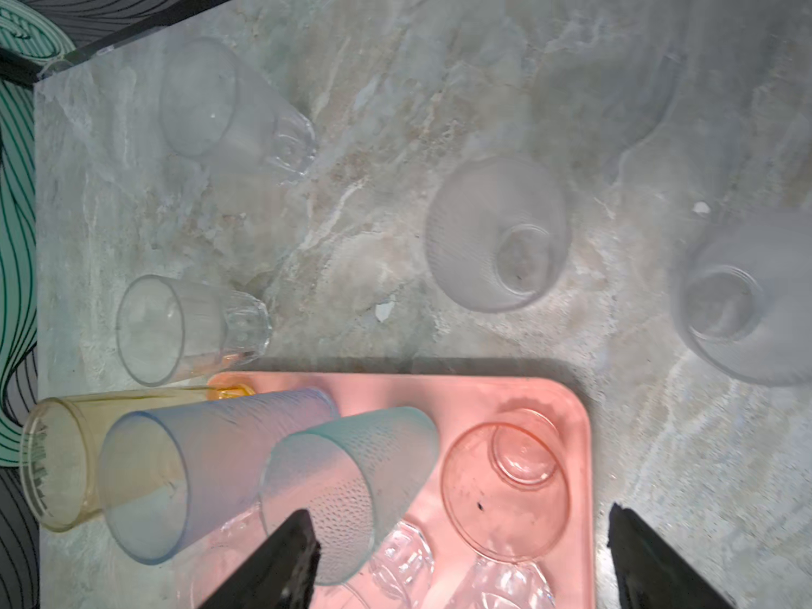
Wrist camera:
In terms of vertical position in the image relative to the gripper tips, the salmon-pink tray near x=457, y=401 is further up.
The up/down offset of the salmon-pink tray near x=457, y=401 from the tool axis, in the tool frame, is 0.09m down.
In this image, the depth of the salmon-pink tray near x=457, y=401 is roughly 0.29m.
